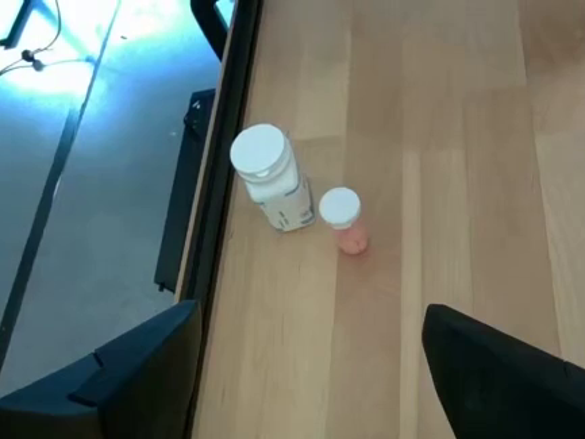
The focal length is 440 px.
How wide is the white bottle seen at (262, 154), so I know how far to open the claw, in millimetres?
Maybe 36 millimetres.
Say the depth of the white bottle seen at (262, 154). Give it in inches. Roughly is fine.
Maybe 11 inches.
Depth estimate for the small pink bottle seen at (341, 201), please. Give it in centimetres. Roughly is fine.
Somewhere near 28 centimetres.
